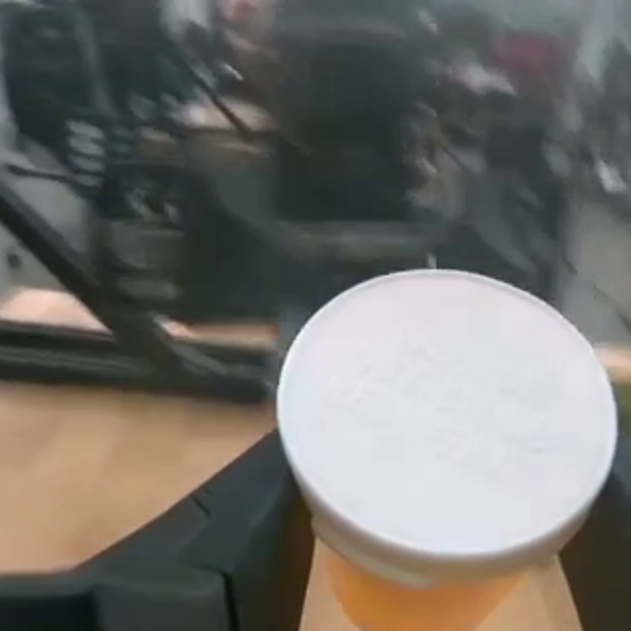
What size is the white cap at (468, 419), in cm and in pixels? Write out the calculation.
True size ≈ 4.3 cm
Endpoints: (286, 448), (612, 398)
Size in pixels = √((612 - 286)² + (448 - 398)²) = 330 px
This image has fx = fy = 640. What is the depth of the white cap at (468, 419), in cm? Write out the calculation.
Distance from the camera = focal length × true size / size in pixels = 640 × 4.3 / 330 = 8.3 cm
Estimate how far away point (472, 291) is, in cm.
9.3
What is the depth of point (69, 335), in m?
0.534
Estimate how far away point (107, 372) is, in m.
0.507
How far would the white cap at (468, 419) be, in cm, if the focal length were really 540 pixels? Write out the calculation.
Distance from the camera = focal length × true size / size in pixels = 540 × 4.3 / 330 = 7.0 cm
